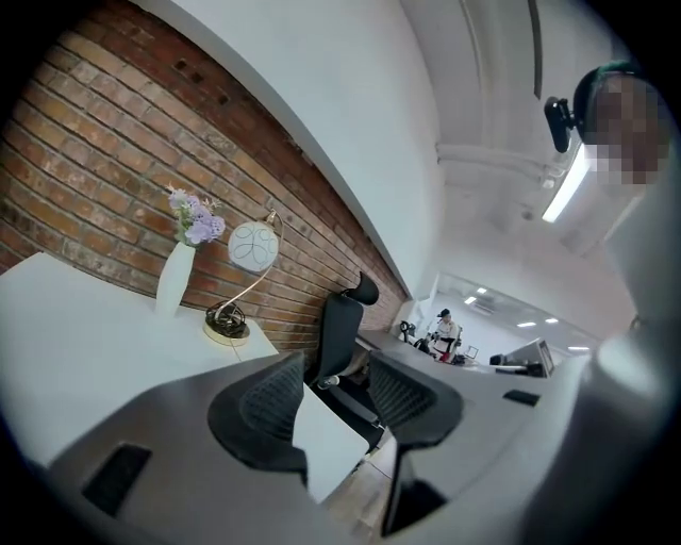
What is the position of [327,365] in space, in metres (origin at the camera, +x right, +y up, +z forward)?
(-0.079, -0.538, 0.842)

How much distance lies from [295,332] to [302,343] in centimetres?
13.2

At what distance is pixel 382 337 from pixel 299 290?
1.344 metres

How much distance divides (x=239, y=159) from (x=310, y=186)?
0.304 metres

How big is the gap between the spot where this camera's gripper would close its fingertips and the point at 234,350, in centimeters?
45.2

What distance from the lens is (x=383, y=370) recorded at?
0.080m

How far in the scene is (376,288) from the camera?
108.4 cm

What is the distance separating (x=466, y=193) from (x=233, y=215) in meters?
2.986

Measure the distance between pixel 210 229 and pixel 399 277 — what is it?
5.490 ft

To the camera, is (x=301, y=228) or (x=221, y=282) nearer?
(x=221, y=282)

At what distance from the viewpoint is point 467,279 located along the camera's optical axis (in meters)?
2.434

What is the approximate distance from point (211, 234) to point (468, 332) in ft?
20.937

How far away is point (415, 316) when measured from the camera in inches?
118.96

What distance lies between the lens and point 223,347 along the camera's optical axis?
1.211 ft

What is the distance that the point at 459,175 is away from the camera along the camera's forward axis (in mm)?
1772

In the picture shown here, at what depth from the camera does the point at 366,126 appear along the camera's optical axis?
1.824ft

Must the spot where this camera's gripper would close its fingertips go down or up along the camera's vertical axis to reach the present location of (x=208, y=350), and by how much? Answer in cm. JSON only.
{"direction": "down", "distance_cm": 15.1}

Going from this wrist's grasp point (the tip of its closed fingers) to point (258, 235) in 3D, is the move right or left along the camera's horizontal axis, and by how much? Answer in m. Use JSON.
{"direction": "left", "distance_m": 0.209}

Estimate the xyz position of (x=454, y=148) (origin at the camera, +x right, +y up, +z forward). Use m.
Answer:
(1.179, 1.281, 1.208)

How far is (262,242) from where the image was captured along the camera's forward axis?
0.365 meters

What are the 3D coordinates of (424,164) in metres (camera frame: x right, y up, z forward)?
(0.743, 0.964, 1.186)

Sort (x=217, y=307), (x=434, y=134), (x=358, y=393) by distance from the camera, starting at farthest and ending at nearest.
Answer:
(x=434, y=134) → (x=358, y=393) → (x=217, y=307)

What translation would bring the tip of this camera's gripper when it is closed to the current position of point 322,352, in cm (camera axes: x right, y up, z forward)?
(-10.4, -37.7, 68.7)

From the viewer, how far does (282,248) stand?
647mm

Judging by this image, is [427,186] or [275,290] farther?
[427,186]

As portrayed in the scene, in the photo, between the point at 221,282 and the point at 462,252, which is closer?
the point at 221,282

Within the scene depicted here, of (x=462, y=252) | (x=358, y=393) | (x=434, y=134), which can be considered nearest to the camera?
(x=358, y=393)
